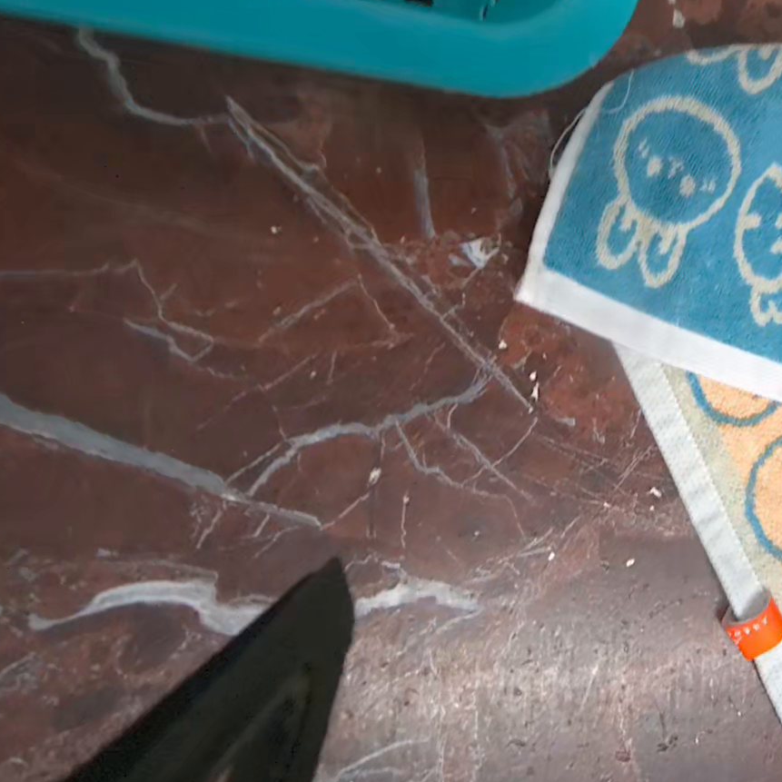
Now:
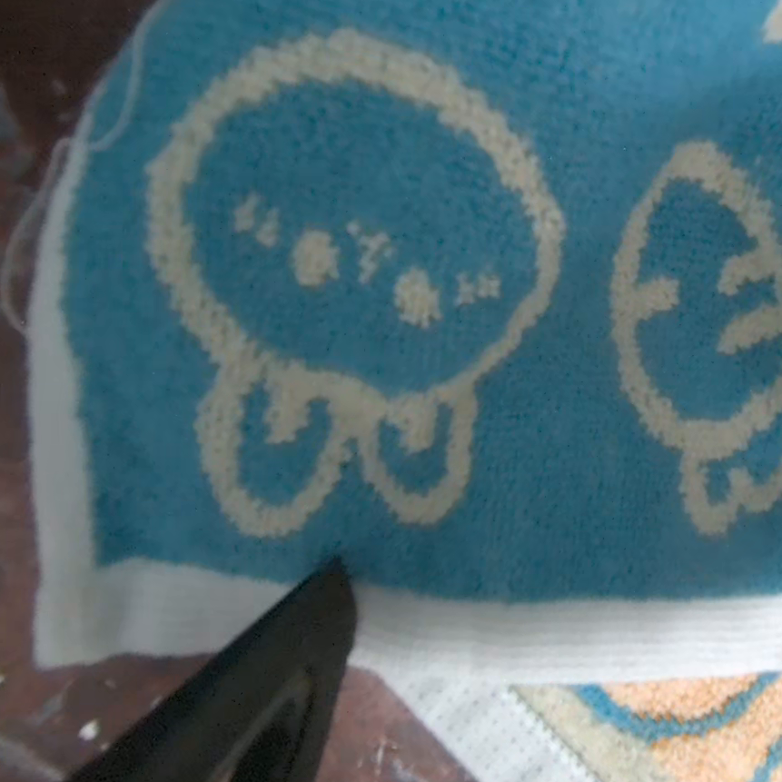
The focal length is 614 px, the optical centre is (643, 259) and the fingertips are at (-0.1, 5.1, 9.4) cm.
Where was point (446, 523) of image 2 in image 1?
[662, 289]
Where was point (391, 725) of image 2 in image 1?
[618, 382]
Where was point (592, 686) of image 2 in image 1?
[700, 385]
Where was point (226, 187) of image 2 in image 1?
[640, 134]
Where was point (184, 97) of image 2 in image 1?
[638, 103]
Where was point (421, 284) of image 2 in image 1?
[690, 180]
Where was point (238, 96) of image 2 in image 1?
[653, 108]
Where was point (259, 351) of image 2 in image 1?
[628, 193]
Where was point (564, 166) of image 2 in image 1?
[746, 152]
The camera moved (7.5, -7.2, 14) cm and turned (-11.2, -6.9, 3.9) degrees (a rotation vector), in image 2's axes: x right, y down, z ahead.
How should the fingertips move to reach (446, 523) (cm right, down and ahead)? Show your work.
Match in image 1: (662, 289)
Lens distortion: small
Corrected for the turn = (662, 289) rotated by (11.2, 6.9, -3.9) degrees = (735, 164)
Shift in y = 164 − 523 = -359 px
Pixels from centre = 164 − 259 = -95 px
Depth = (focal length × move down − pixels from centre × move ahead) ÷ shift = (614 × (-7.2) − (-95) × 14) ÷ (-359) = (-4420.8 − (-1330)) ÷ (-359) = -3090.8 ÷ (-359) = 8.6 cm
Right of the camera ≈ -2.8 cm
Down from the camera ≈ 3.5 cm
From the fingertips = (right, down, depth) − fingertips = (-2.8, 3.5, 8.6) − (-0.1, 5.1, 9.4) = (-2.7, -1.6, -0.8) cm
If I closed now, would that point be between the fingertips? no
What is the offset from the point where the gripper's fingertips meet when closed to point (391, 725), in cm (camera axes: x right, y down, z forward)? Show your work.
Match in image 1: (618, 382)
Lens distortion: small
Corrected for the turn = (618, 382) rotated by (11.2, 6.9, -3.9) degrees = (696, 259)
Shift in y = 259 − 725 = -466 px
Pixels from centre = 259 − 259 = 0 px
Depth = (focal length × move down − pixels from centre × move ahead) ÷ shift = (614 × (-7.2) − 0 × 14) ÷ (-466) = (-4420.8 − 0) ÷ (-466) = -4420.8 ÷ (-466) = 9.5 cm
Right of the camera ≈ -3.9 cm
Down from the camera ≈ 6.7 cm
From the fingertips = (right, down, depth) − fingertips = (-3.9, 6.7, 9.5) − (-0.1, 5.1, 9.4) = (-3.8, 1.6, 0.1) cm
If I closed now, would that point be between the fingertips? maybe
